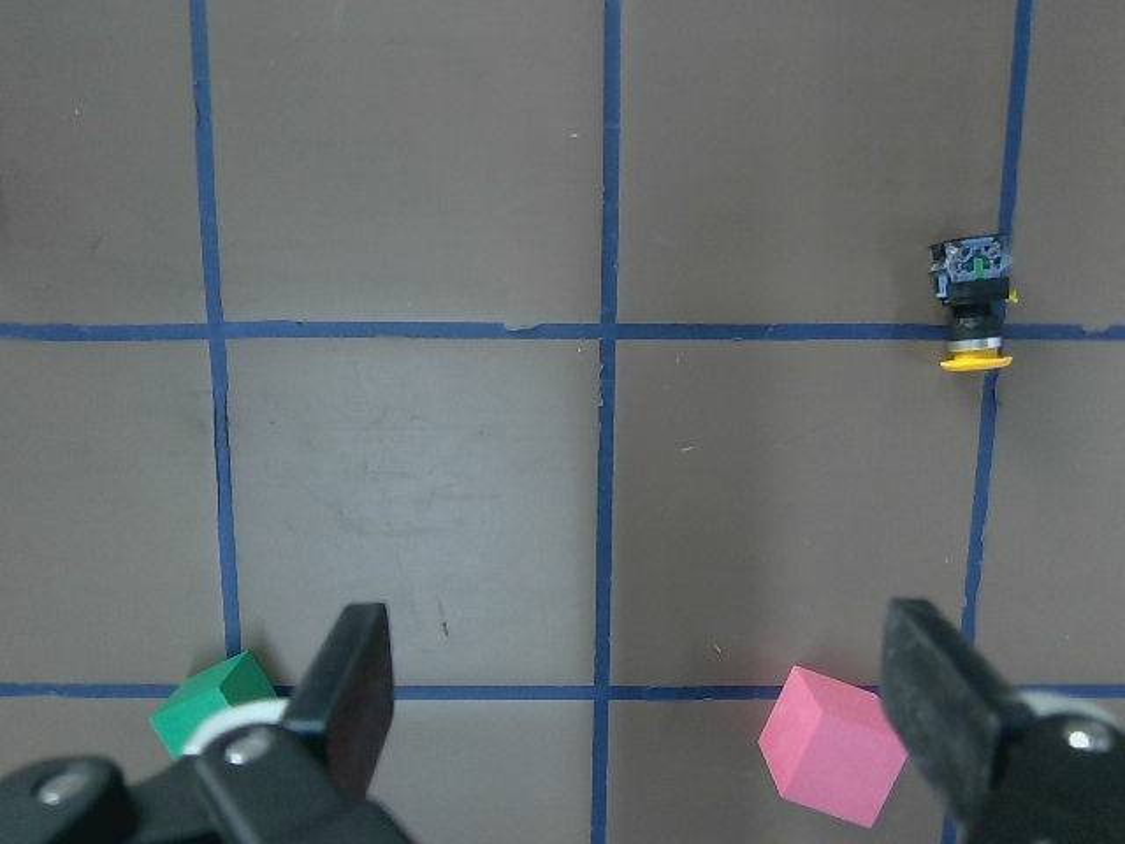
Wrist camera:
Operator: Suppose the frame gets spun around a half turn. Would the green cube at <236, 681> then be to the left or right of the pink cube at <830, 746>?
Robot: Right.
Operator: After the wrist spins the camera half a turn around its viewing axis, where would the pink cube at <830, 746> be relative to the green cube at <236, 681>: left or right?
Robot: Left.
